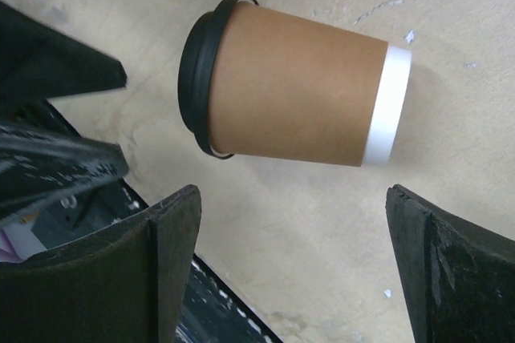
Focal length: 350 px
Question: If this photo were flipped left-to-right, would the round black plastic lid at (201, 46) be to the right or left of the brown cup at (286, 98)?
Answer: right

Question: If y grows downward from the top of the photo, does the brown cup at (286, 98) have a smaller y than the round black plastic lid at (201, 46)?
Answer: no

Question: After mirroring the image horizontally, which of the two has the larger x coordinate, the round black plastic lid at (201, 46) or the brown cup at (286, 98)?
Answer: the round black plastic lid

Question: Which of the round black plastic lid at (201, 46) or the brown cup at (286, 98) has the larger y coordinate if y increases upward in the image?
Answer: the round black plastic lid

